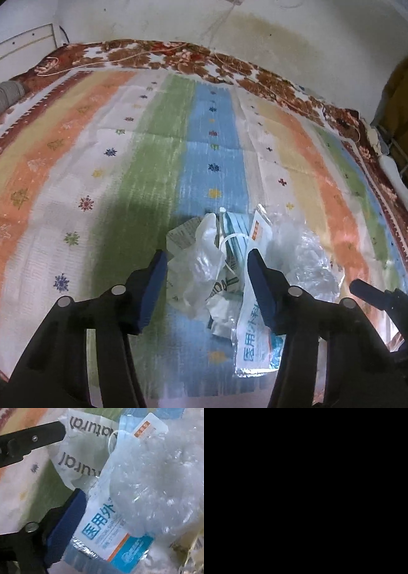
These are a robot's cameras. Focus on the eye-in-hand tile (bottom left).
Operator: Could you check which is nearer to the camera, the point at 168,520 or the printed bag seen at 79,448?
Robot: point at 168,520
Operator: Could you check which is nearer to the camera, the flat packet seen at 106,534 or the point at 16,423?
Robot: flat packet seen at 106,534
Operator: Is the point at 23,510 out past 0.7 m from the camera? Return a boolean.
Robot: false
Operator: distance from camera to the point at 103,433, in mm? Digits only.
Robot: 230
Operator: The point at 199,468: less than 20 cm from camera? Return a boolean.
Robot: true
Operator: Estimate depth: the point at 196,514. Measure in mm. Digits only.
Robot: 136
